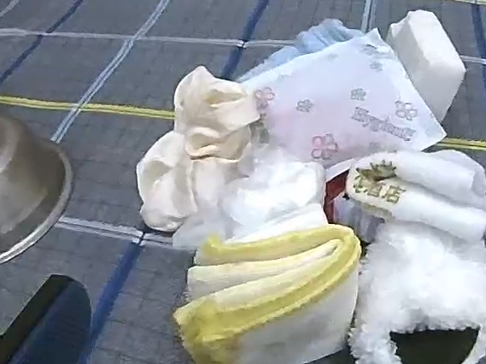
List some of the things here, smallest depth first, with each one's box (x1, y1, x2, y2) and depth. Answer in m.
folded white towel: [136, 67, 259, 232], 0.276 m
white floral pouch: [243, 31, 445, 178], 0.286 m
white sponge block: [389, 10, 466, 121], 0.290 m

